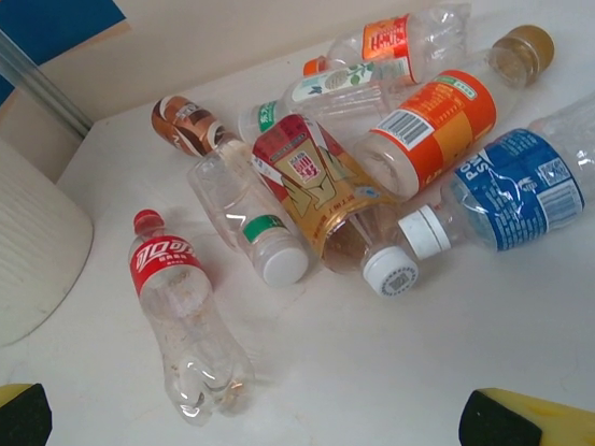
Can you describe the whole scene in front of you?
Several plastic bottles with colourful labels are lying on a white surface, most of them clustered together and one with a red cap set apart on the left. A white, rounded object stands at the left edge, and a blue patch shows in the top left corner. The black and yellow tips of my gripper are visible at the bottom corners.
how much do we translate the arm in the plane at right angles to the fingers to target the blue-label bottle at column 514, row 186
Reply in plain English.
Shift it 14.4cm to the right and 0.3cm up.
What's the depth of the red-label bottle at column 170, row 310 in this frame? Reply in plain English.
33.1cm.
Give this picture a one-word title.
Bottles
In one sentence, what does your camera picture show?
It shows a group of mostly clear plastic drink bottles with labels in red, orange, blue and other colours, lying on their sides on a white surface.
